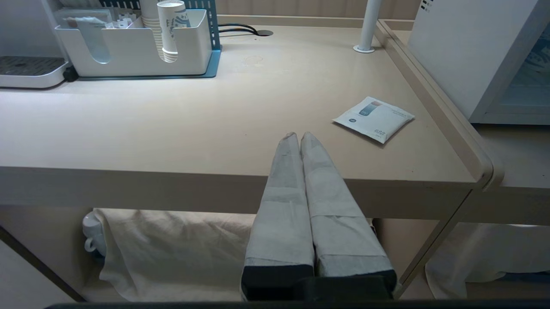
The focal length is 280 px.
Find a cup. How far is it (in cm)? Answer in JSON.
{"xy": [172, 13], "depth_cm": 55.8}
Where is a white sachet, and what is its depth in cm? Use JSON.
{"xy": [375, 118], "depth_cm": 51.2}
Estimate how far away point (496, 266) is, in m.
0.748
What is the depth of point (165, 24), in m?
0.568
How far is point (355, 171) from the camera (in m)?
0.418
